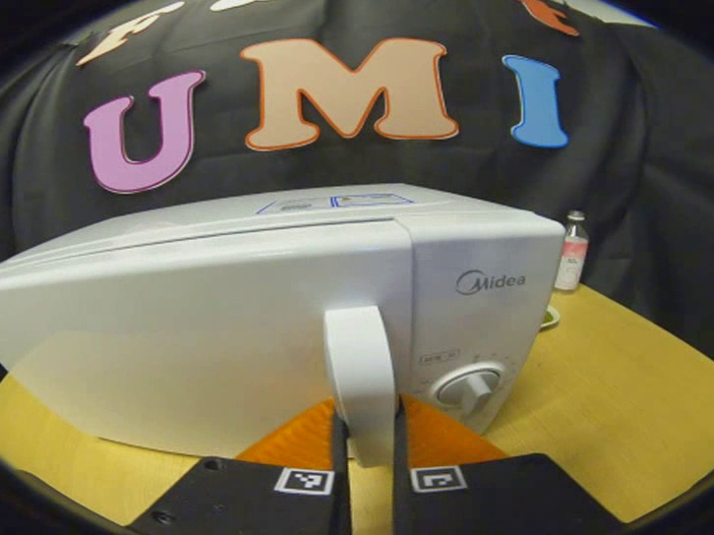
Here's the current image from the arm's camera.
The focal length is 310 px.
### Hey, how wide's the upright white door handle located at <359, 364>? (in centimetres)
2.2

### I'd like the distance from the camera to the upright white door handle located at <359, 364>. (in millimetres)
105

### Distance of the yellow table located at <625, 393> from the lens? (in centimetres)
24.0

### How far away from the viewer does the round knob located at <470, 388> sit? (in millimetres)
147

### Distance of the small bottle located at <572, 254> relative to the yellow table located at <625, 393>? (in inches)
12.2

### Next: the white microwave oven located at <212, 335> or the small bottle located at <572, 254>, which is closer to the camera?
white microwave oven

